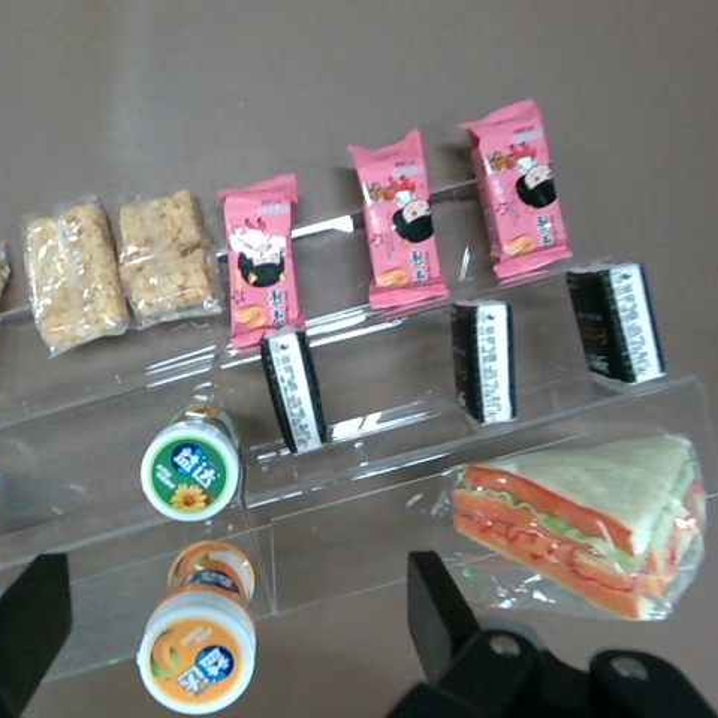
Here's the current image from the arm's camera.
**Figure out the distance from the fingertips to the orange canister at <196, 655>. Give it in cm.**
About 14.5 cm.

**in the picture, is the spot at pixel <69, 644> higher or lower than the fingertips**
Lower.

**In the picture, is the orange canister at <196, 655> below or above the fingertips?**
Below.

